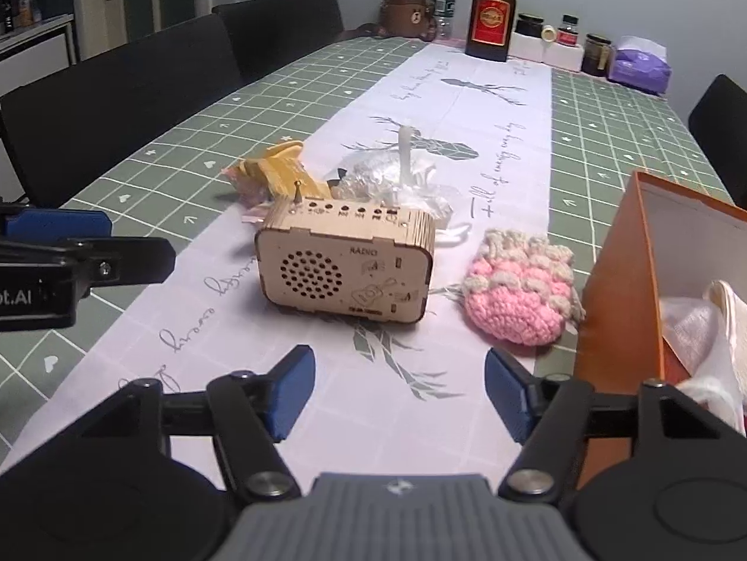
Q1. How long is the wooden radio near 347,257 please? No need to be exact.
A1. Around 11 cm

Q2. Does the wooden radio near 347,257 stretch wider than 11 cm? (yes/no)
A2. No

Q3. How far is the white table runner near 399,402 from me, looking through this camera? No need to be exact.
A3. Around 26 cm

